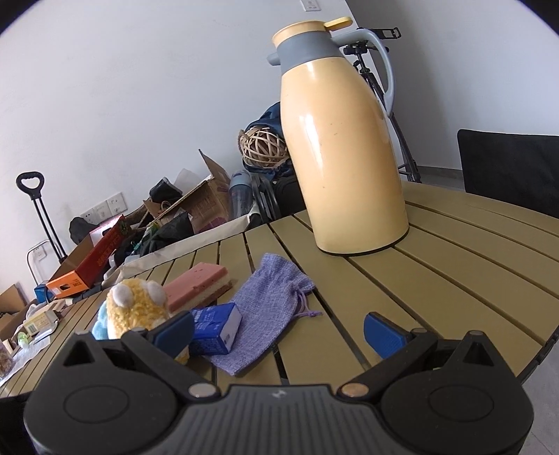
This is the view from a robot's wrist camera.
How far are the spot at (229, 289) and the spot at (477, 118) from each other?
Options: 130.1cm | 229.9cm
229.9cm
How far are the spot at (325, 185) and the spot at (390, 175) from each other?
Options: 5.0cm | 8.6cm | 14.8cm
8.6cm
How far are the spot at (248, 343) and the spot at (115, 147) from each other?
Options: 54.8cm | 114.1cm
114.1cm
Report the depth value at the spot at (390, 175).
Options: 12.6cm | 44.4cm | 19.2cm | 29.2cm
29.2cm
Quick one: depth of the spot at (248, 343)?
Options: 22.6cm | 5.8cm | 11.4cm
22.6cm
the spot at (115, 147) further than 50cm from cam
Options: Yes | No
Yes
